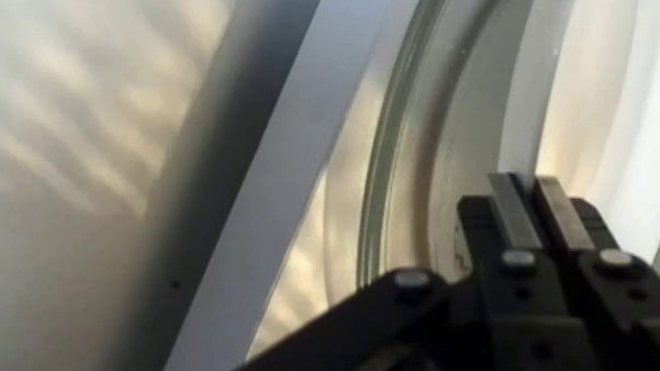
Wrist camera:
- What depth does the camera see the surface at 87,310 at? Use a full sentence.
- In this image, the depth of the surface at 87,310 is roughly 22.2cm.
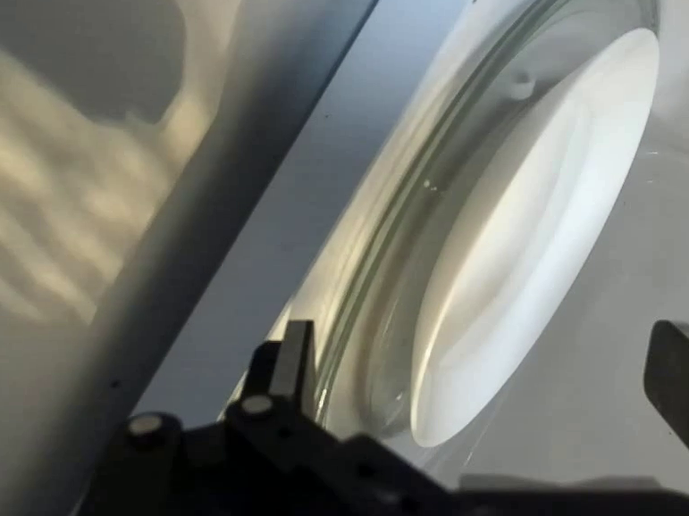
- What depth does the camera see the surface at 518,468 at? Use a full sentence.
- In this image, the depth of the surface at 518,468 is roughly 39.8cm.
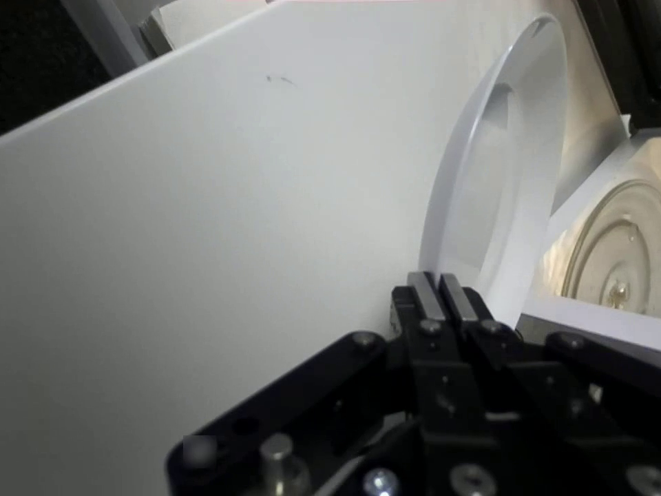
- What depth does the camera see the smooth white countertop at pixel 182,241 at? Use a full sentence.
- In this image, the depth of the smooth white countertop at pixel 182,241 is roughly 28.9cm.
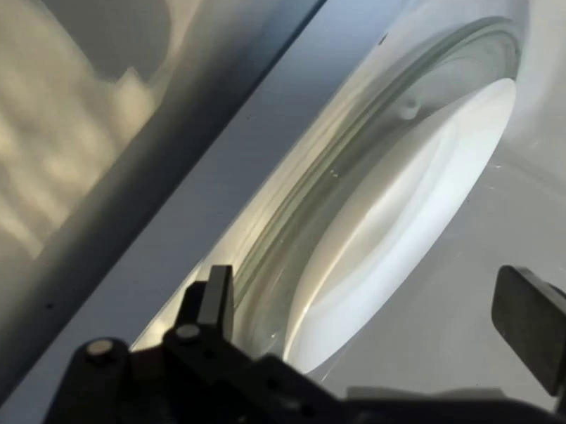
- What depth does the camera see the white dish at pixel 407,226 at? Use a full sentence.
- In this image, the depth of the white dish at pixel 407,226 is roughly 31.4cm.
